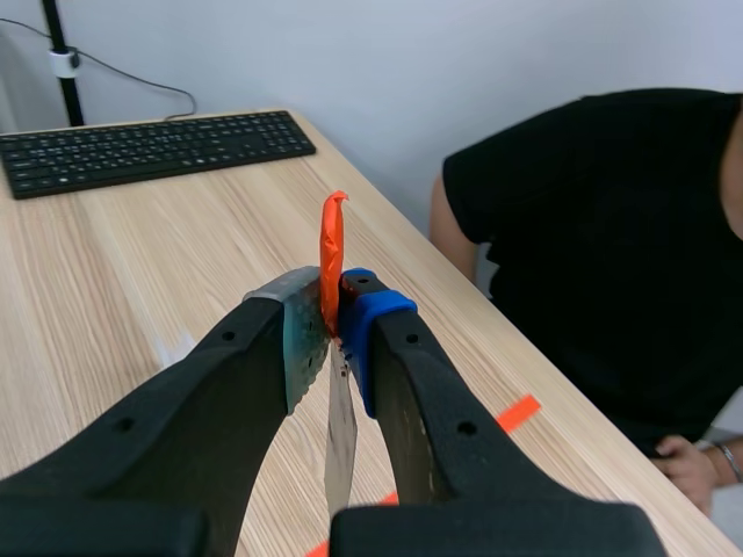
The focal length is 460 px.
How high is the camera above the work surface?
It's 0.408 m up.

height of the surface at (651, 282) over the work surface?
It's 0.109 m up.

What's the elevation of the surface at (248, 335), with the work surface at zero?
Its height is 0.332 m.

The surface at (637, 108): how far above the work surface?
Its height is 0.254 m.

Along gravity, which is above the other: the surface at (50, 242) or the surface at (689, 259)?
It's the surface at (689, 259).

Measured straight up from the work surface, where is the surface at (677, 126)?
Its height is 0.260 m.

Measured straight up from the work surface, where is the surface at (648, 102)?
It's 0.263 m up.

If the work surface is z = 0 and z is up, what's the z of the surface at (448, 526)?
Its height is 0.363 m.

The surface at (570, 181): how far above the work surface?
Its height is 0.156 m.

